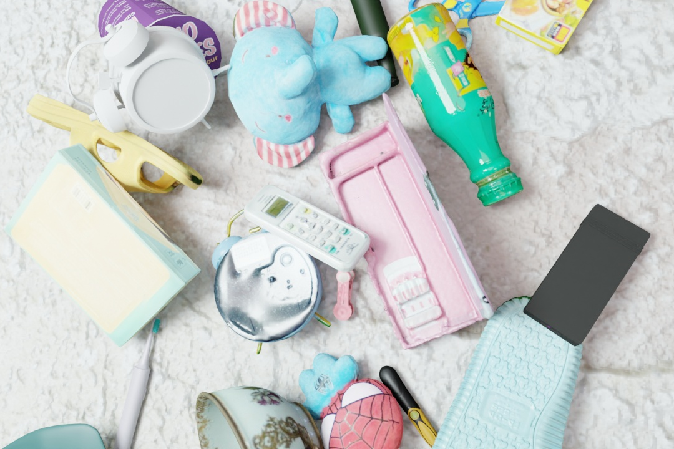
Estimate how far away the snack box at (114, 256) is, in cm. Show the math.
Edges: (38, 179), (164, 307)
Physical size ≈ 20.1 cm
Apparent size = √((164 − 38)² + (307 − 179)²) = 180 px
Focal length ≈ 570 px
Distance = focal length × physical size / apparent size = 570 × 20.1 / 180 = 63.6 cm
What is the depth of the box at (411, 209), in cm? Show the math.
Edges: (383, 94), (488, 318)
Physical size ≈ 24.6 cm
Apparent size = √((488 − 383)² + (318 − 94)²) = 247 px
Distance = focal length × physical size / apparent size = 570 × 24.6 / 247 = 56.8 cm
